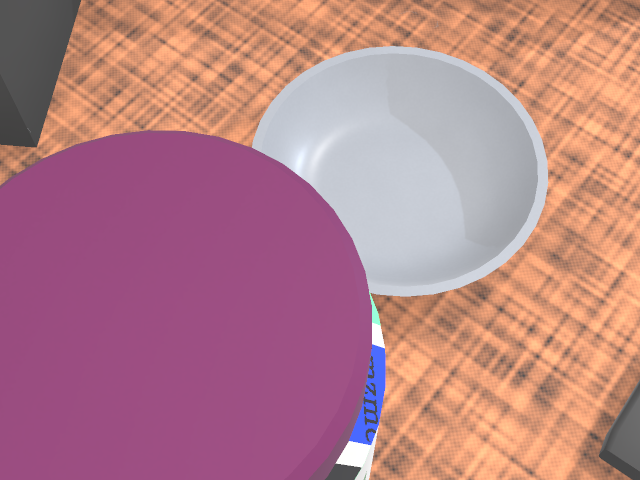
**Range to the bowl at pixel 413,163 in mm? Tell me briefly.**
It's roughly 283 millimeters from the lens.

**Depth comparison between the point at 391,44 and the point at 155,228: which is farther? Tell me briefly.**
The point at 391,44 is the farther one.

**Using depth, how far is the bowl at pixel 413,163 from the point at 37,145 in mm? Tell me briefly.**
Just about 122 millimeters.

**Can you tell how far the point at 333,389 is from the camera in mm? Tell me briefly.**
Close to 130 millimeters.

**Which one's further back, the point at 44,307 or the point at 37,145? Tell me briefly.**
Probably the point at 37,145.

